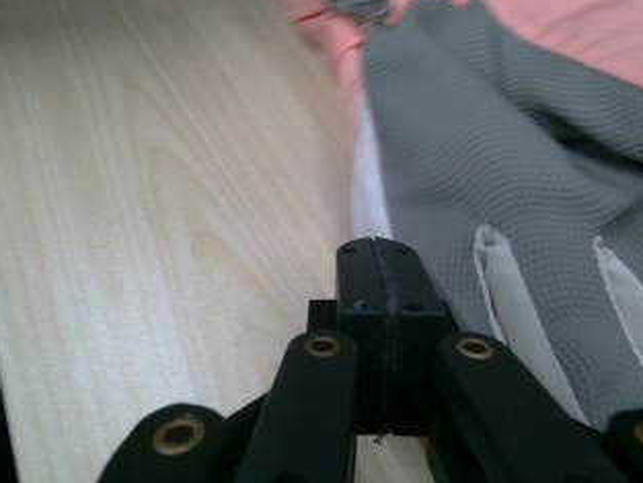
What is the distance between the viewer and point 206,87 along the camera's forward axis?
0.180 meters

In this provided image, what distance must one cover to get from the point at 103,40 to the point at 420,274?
189 mm

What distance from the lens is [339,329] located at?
0.076 meters

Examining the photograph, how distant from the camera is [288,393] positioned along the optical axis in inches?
2.35

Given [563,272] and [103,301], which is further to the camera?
[103,301]

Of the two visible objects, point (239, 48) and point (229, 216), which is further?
point (239, 48)

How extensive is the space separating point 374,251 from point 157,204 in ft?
0.301

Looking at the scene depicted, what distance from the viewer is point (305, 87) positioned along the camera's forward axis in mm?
176

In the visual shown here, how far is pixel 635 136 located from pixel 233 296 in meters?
0.130

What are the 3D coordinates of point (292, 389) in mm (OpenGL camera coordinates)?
(-4, -20, -60)

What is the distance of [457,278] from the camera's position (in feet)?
0.385

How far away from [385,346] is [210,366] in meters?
0.069

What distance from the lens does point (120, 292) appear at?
0.141 m

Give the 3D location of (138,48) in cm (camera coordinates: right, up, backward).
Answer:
(-8.0, 8.4, -19.5)

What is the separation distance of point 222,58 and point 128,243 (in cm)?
8.9

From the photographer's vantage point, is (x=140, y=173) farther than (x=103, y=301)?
Yes

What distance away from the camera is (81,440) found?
0.398 feet

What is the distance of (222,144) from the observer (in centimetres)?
16.5

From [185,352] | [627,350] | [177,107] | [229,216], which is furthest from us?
[177,107]

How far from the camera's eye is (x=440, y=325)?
0.240ft

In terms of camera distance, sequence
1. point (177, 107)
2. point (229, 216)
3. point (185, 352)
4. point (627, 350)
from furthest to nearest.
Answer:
point (177, 107) > point (229, 216) > point (185, 352) > point (627, 350)

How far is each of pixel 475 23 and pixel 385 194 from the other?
0.091m

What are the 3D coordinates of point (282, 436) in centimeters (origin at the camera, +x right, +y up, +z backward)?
(-0.5, -2.3, -5.3)
